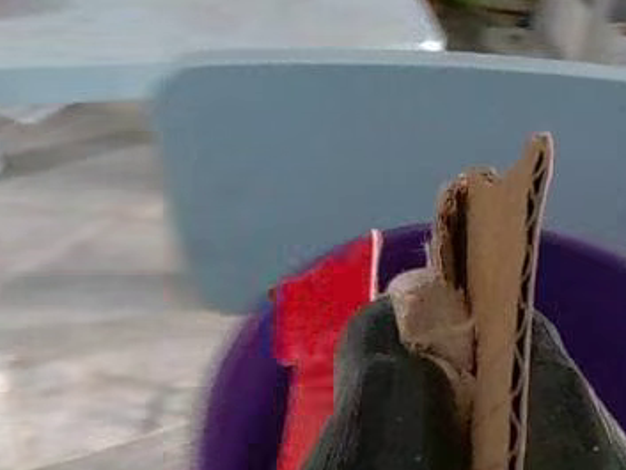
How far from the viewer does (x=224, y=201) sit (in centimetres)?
48.7

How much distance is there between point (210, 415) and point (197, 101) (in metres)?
0.21

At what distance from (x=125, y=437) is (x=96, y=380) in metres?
0.11

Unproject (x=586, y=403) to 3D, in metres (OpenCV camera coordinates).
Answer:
(0.026, 0.016, 0.065)

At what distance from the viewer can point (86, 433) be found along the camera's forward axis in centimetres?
97.6

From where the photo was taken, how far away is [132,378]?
3.410 feet

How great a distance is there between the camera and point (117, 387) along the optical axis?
102.9 centimetres

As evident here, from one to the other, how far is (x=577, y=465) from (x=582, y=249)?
35.2cm

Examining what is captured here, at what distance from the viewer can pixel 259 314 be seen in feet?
1.13

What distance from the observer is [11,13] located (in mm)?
865

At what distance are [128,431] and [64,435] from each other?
0.263 feet

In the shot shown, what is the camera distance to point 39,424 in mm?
985

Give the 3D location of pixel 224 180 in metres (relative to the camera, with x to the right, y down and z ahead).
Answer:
(-0.056, -0.036, 0.479)

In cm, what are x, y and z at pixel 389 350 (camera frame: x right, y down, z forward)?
(0.8, 1.2, 7.7)

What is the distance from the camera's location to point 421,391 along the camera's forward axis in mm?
66

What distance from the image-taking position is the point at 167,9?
88.5 centimetres

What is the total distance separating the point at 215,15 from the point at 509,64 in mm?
514

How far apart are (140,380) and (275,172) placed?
25.57 inches
